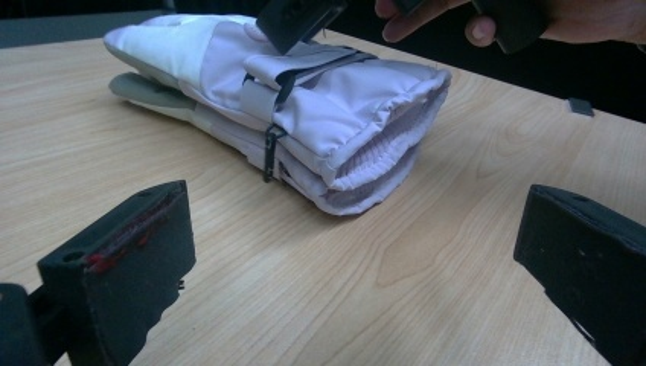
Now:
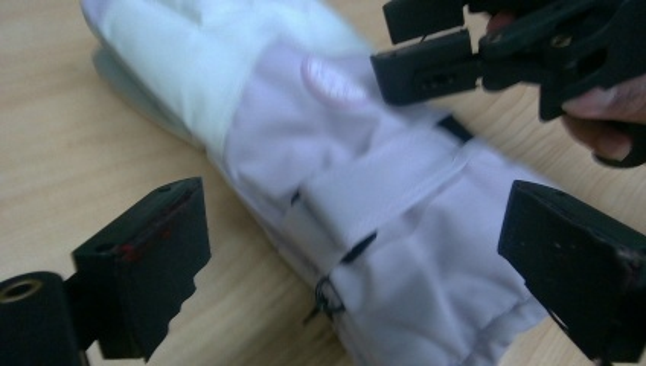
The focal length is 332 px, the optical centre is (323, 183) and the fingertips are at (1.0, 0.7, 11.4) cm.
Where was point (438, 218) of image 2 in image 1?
[340, 76]
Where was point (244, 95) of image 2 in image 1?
[209, 45]
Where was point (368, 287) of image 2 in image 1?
[297, 112]
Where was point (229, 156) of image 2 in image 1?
[204, 81]
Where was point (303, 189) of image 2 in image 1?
[248, 63]
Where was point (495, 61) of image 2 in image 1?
out of view
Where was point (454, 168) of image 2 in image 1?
[345, 52]
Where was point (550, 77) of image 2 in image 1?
out of view
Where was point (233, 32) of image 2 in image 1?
[200, 23]
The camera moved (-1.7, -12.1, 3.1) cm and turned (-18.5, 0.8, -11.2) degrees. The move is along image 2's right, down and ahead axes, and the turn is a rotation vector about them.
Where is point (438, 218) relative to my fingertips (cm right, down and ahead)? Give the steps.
In image 1: (340, 76)
Lens distortion: small
Corrected for the turn = (340, 76) rotated by (18.5, -0.8, 11.2) degrees = (374, -54)
Parallax in y = -54 - 218 = -272 px
Pixels from centre = -54 - 183 = -237 px
Depth = (focal length * move down - pixels from centre * move ahead) / parallax = (332 * (-12.1) - (-237) * 3.1) / (-272) = (-4017.2 - (-734.7)) / (-272) = -3282.5 / (-272) = 12.1 cm
Right of the camera = (x - centre x) * depth / focal length = (438 - 323) * 12.1 / 332 = 4.2 cm
Down from the camera = (y - centre y) * depth / focal length = (218 - 183) * 12.1 / 332 = 1.3 cm
Offset = (right, down, depth) - fingertips = (4.2, 1.3, 12.1) - (1.0, 0.7, 11.4) = (3.2, 0.6, 0.7) cm
Would closing now pinch that exact spot? maybe
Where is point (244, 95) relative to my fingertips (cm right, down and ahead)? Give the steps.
In image 1: (209, 45)
Lens distortion: small
Corrected for the turn = (209, 45) rotated by (18.5, -0.8, 11.2) degrees = (224, -135)
Parallax in y = -135 - 95 = -230 px
Pixels from centre = -135 - 183 = -318 px
Depth = (focal length * move down - pixels from centre * move ahead) / parallax = (332 * (-12.1) - (-318) * 3.1) / (-230) = (-4017.2 - (-985.8)) / (-230) = -3031.4 / (-230) = 13.2 cm
Right of the camera = (x - centre x) * depth / focal length = (244 - 323) * 13.2 / 332 = -3.1 cm
Down from the camera = (y - centre y) * depth / focal length = (95 - 183) * 13.2 / 332 = -3.5 cm
Offset = (right, down, depth) - fingertips = (-3.1, -3.5, 13.2) - (1.0, 0.7, 11.4) = (-4.1, -4.2, 1.8) cm
Would closing now pinch that exact spot? no
